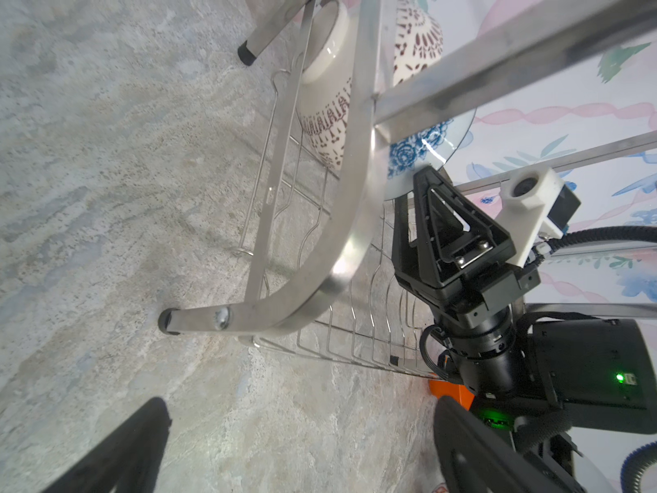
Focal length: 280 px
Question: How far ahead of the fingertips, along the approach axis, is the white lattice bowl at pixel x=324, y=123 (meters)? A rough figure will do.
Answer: 0.14 meters.

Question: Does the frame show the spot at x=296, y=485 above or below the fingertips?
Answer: Below.

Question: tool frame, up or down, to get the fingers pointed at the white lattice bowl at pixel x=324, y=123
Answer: Up.

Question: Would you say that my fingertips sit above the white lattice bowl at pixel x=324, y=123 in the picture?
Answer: No.

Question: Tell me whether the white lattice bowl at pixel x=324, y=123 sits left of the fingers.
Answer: No.

